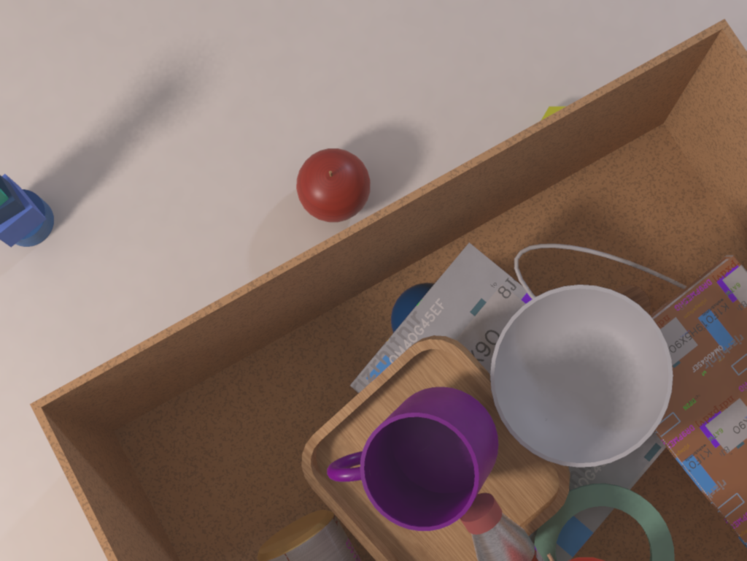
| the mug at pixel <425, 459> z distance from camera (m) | 0.927 |
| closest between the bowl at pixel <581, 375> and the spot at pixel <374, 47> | bowl at pixel <581, 375> |
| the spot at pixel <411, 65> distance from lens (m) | 1.148 |
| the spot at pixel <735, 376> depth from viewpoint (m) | 0.941 |
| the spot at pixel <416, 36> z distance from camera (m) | 1.154 |
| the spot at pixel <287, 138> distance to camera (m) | 1.136 |
